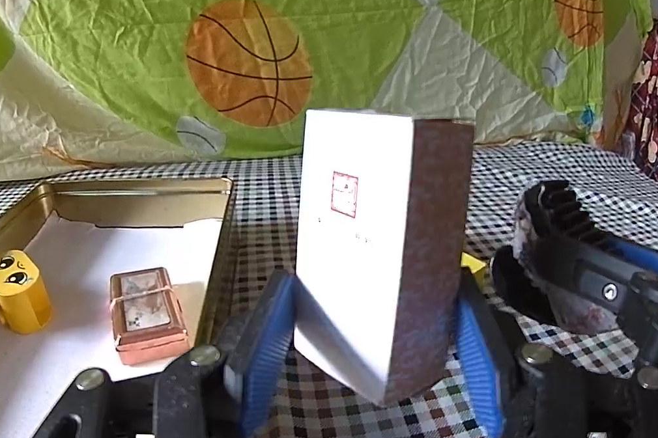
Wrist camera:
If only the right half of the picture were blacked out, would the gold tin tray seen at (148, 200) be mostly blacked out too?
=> no
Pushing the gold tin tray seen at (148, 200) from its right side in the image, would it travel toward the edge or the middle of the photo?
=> the edge
